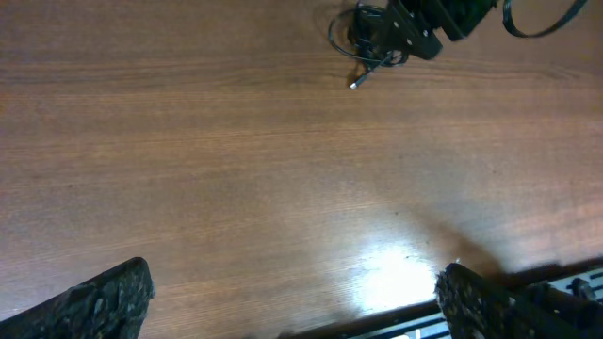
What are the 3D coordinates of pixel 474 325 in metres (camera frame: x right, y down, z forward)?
(0.047, 0.042, 0.082)

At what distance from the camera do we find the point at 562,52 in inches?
20.71

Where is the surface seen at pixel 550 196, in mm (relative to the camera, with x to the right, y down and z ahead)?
(414, 44, 504)

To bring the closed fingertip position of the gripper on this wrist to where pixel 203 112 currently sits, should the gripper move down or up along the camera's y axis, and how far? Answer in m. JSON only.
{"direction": "up", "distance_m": 0.101}

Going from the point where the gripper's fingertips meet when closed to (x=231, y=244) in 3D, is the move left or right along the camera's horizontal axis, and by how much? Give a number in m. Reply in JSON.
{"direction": "left", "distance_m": 0.082}

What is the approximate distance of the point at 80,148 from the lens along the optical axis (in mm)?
319

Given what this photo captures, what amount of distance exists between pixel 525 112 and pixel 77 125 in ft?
2.06

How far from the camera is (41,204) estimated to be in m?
0.31

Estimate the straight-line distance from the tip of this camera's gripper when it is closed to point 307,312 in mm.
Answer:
318

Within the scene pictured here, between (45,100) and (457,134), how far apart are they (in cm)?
51.7

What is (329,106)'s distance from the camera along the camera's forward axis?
1.312ft

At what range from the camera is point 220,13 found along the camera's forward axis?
36.7 cm

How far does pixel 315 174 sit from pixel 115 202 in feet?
0.75

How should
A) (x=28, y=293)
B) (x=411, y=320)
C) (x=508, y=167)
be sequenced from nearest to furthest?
1. (x=28, y=293)
2. (x=411, y=320)
3. (x=508, y=167)

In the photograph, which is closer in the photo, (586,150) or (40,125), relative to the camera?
(40,125)

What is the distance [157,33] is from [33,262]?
27.3 centimetres

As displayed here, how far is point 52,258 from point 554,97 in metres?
0.75

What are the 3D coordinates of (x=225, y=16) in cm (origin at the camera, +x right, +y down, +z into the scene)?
(-9.3, -18.6, 36.8)

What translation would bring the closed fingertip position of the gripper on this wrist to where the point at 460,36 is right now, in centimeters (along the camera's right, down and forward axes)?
(13.9, -15.1, 17.0)

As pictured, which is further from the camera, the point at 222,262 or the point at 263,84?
the point at 263,84

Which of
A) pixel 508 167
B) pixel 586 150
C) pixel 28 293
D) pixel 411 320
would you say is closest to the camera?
pixel 28 293

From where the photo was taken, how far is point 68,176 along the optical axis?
31.5 cm

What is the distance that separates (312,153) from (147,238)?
0.701 feet

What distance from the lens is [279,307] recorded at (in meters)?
0.37

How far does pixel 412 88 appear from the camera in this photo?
0.44 metres

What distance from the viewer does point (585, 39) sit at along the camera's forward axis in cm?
54.3

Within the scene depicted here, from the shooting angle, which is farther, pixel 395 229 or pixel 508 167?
pixel 508 167
